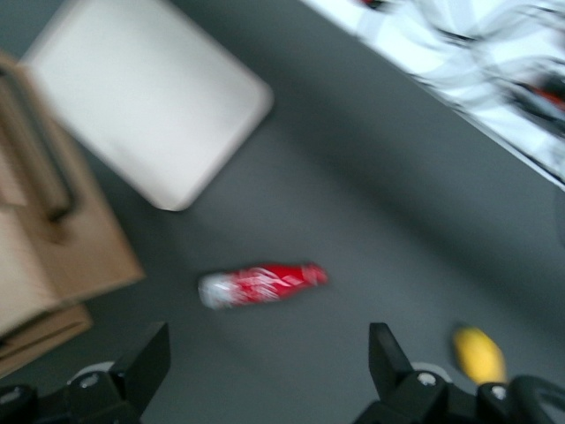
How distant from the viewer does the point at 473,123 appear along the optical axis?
1.798ft

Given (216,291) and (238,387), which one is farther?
(238,387)

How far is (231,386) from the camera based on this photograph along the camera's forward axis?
58.6cm

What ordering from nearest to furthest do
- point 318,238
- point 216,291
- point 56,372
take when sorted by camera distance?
point 216,291
point 318,238
point 56,372

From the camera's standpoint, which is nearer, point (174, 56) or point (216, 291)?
point (216, 291)

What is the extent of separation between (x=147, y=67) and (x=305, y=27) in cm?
27.8

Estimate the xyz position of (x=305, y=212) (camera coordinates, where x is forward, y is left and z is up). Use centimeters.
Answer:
(57.1, -3.0, 0.0)

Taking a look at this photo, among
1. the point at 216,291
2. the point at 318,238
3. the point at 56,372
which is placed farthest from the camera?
the point at 56,372

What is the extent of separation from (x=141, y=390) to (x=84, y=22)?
68.5cm

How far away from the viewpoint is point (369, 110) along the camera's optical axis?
1.835ft

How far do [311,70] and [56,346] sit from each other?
665mm

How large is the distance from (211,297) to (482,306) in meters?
0.441

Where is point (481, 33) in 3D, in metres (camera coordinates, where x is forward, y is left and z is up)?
(0.545, -0.315, 0.290)

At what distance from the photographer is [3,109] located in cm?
34.6

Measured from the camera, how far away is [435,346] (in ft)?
1.835

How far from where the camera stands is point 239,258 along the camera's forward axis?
0.580 m

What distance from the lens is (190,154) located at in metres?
0.581

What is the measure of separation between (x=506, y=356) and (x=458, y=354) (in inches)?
3.01

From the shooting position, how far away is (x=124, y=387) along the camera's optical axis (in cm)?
10.4

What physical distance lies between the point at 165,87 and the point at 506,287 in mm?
659

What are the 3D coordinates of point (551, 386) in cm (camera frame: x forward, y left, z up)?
(9.8, -7.7, -5.1)

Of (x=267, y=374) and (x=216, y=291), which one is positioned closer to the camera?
(x=216, y=291)

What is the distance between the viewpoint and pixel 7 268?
310 mm
